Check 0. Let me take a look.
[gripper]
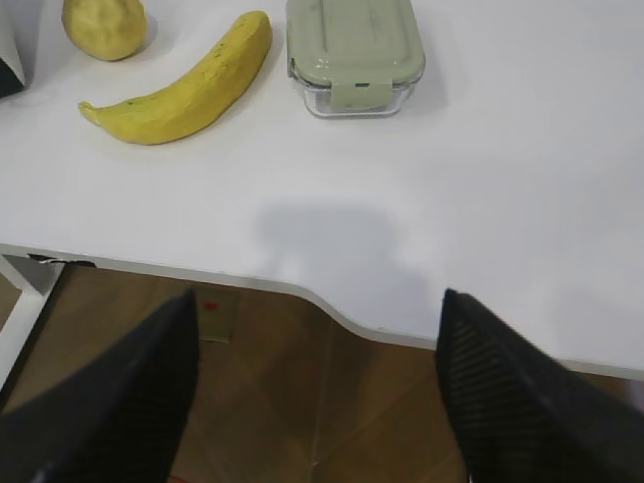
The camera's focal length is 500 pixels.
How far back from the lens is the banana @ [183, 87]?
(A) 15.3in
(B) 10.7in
A

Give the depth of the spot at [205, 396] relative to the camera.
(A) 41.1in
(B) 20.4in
A

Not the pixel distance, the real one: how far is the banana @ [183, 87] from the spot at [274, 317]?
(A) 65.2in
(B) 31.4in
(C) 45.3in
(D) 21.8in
B

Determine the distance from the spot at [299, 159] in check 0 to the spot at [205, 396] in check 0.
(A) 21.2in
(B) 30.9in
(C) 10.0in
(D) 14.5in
B

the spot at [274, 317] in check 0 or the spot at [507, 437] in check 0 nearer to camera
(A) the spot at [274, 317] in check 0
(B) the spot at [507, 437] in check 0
B

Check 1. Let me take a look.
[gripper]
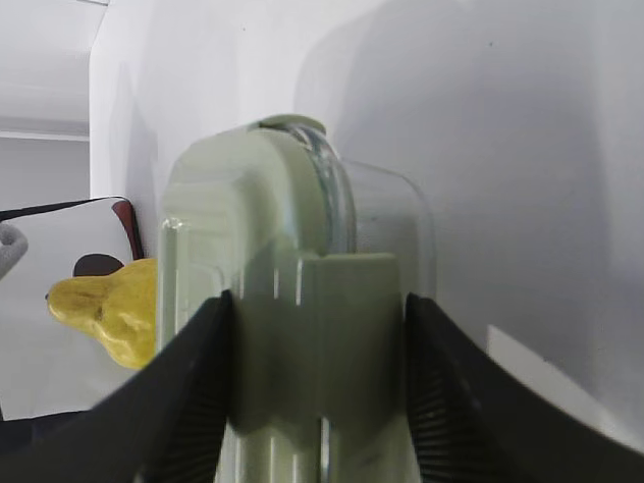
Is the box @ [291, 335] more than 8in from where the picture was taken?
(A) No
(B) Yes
A

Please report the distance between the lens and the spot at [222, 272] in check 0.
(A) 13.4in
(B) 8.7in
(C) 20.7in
A

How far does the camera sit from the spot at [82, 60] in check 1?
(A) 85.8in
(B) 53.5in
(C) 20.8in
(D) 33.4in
D

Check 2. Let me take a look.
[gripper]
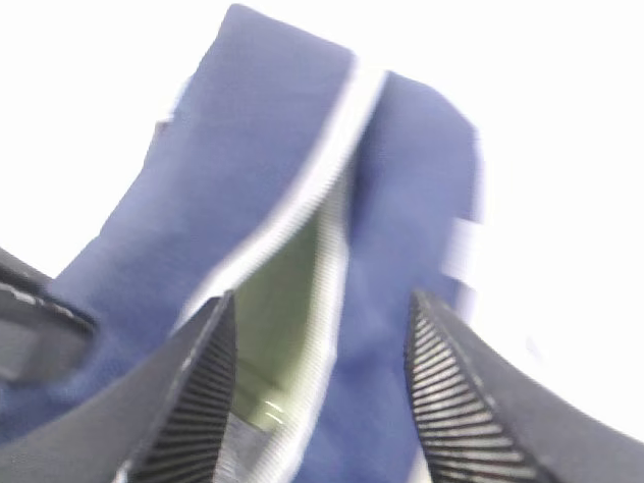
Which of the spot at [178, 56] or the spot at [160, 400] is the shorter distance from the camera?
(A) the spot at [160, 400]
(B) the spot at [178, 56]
A

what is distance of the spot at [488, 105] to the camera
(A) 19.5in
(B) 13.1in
B

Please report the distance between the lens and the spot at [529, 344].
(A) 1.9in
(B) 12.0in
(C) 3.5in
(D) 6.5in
B

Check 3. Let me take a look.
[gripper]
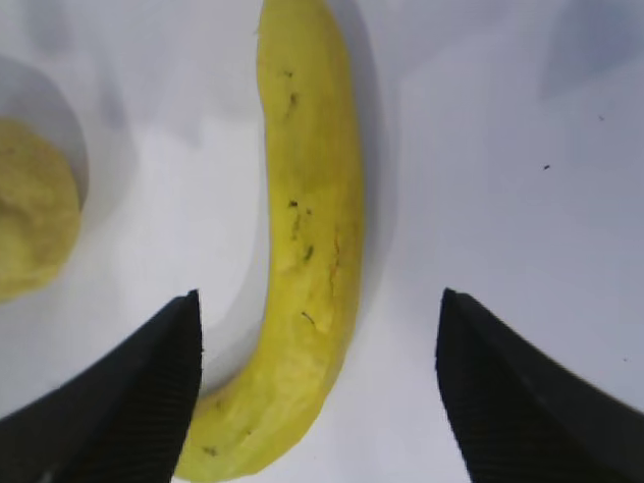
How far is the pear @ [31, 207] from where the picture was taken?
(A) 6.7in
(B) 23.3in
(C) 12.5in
A

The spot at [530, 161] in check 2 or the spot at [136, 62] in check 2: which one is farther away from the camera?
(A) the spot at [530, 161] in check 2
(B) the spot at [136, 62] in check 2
B

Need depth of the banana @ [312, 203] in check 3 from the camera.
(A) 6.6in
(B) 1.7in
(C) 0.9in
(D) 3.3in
A

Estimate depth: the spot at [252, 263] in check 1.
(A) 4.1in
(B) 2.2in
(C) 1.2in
A

